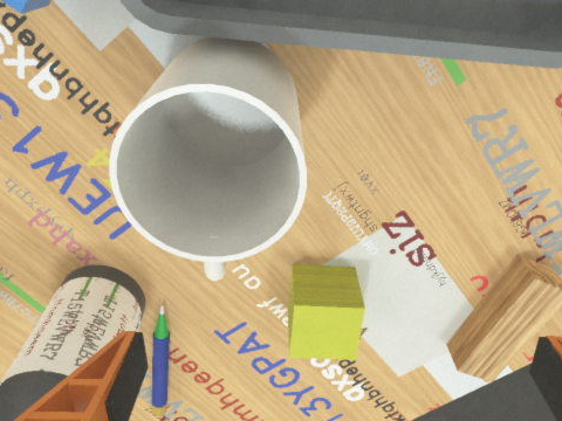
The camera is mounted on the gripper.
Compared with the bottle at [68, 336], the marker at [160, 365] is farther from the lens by 98 millimetres.
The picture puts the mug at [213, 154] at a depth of 325 millimetres.
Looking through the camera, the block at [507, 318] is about 361 millimetres away.
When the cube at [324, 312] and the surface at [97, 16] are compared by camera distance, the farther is the cube at [324, 312].
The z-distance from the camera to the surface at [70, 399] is 101 millimetres.
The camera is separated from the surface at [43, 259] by 368 millimetres.
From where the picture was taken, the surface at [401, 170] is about 336 millimetres away.
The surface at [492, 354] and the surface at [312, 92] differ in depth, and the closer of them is the surface at [312, 92].
